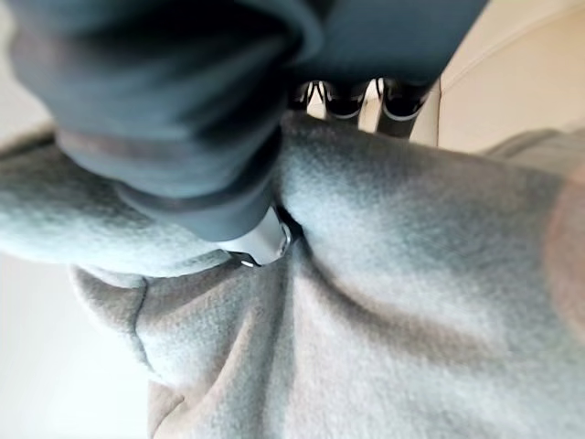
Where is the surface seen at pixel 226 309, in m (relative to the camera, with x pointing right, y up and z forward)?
(-0.019, -0.028, 0.104)

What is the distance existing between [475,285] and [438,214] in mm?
25

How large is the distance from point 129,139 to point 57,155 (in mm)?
30

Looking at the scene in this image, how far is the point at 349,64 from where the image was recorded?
0.076 metres

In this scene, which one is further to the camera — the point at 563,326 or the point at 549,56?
the point at 549,56

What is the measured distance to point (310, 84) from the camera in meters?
0.087

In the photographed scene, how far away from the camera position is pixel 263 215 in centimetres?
9.1

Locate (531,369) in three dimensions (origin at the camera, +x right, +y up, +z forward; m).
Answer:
(0.075, -0.041, 0.085)

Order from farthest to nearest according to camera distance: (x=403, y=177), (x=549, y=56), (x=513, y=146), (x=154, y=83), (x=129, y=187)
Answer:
1. (x=549, y=56)
2. (x=513, y=146)
3. (x=403, y=177)
4. (x=129, y=187)
5. (x=154, y=83)

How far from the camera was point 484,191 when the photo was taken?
9.4 centimetres

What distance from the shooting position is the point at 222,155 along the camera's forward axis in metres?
0.067

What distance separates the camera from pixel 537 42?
407 mm

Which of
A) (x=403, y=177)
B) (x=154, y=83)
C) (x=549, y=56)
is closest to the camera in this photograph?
(x=154, y=83)

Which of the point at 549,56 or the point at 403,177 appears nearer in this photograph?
the point at 403,177

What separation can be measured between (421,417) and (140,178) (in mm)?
111

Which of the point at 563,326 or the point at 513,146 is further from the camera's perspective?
the point at 513,146

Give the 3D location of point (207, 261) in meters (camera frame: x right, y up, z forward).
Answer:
(-0.025, -0.010, 0.100)

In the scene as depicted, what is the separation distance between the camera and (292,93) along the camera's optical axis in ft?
0.280

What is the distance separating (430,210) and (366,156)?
2.8cm

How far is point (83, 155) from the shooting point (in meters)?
0.065

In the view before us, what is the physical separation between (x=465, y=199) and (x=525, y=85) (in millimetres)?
495

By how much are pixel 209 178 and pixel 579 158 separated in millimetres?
125

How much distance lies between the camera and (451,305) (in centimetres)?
9.5
